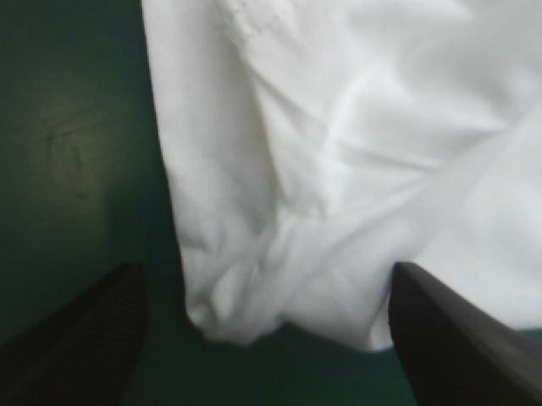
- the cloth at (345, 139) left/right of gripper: right
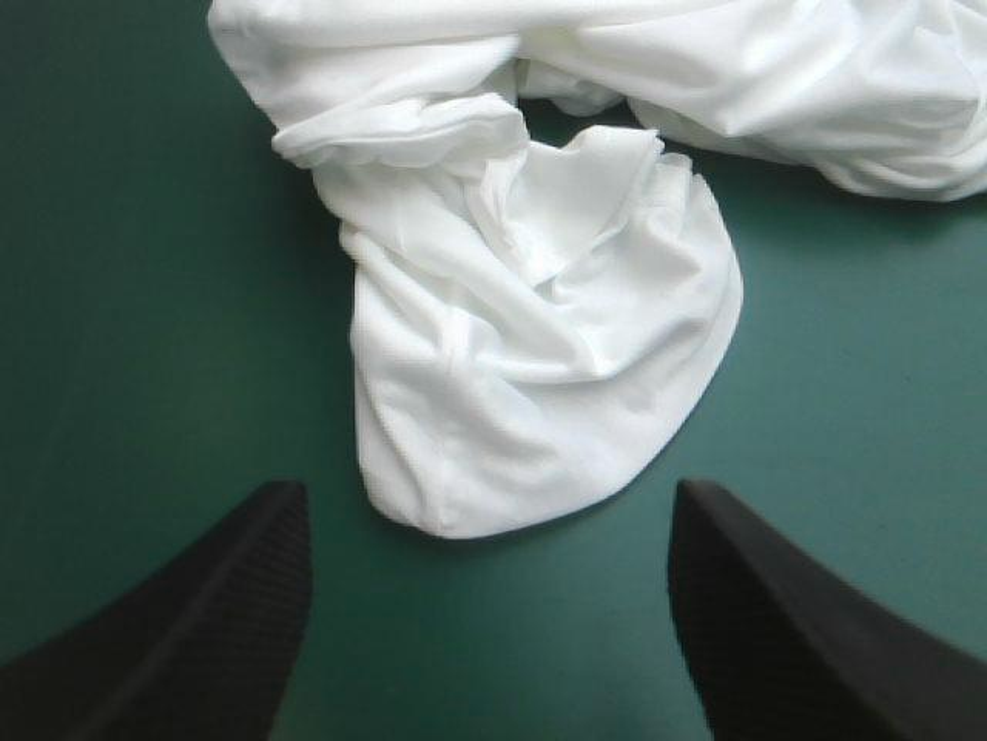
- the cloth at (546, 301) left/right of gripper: right
